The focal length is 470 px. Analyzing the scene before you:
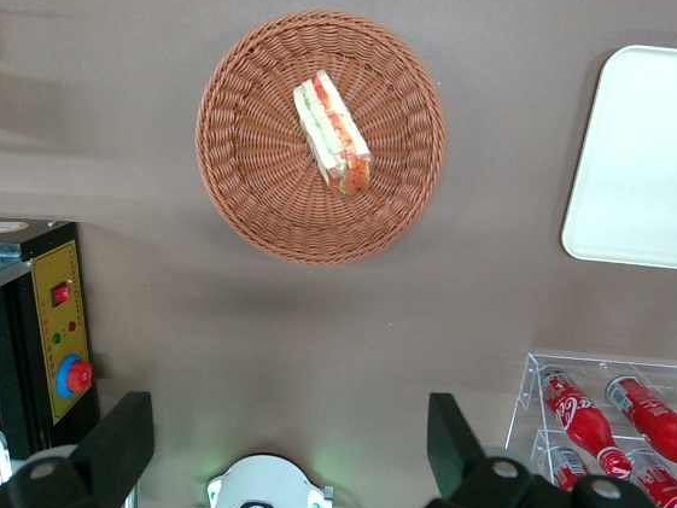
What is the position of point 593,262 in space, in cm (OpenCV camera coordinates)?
(34.5, 1.1, 63.9)

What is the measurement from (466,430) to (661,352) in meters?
0.706

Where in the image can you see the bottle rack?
[614,418]

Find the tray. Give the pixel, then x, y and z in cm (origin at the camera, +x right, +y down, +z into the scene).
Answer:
(646, 159), at (38.9, -11.9, 59.4)

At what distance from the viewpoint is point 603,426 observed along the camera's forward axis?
561mm

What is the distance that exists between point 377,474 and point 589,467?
1.016 feet

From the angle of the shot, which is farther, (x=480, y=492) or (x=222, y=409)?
(x=222, y=409)

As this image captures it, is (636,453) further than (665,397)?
No

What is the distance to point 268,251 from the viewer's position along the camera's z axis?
0.586 metres

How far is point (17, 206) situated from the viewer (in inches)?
25.04

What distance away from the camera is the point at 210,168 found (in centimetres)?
56.4

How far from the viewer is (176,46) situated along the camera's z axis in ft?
1.874

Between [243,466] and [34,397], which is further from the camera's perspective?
[243,466]

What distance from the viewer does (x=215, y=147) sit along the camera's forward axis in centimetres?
56.9

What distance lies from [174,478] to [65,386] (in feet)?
0.860

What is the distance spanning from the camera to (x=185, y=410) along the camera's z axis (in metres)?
0.727

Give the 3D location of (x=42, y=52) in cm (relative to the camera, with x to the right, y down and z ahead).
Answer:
(-37.3, -25.4, 57.7)

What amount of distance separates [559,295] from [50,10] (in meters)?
0.757

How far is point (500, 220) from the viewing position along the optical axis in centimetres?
62.5
